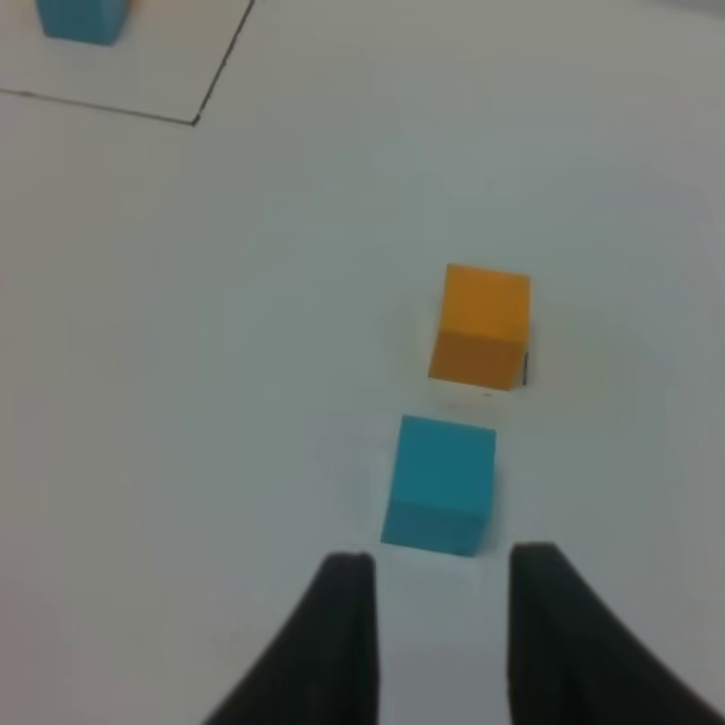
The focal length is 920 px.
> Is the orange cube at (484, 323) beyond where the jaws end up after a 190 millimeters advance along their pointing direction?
yes
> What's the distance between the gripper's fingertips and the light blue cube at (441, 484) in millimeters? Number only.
242
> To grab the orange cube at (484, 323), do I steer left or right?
right
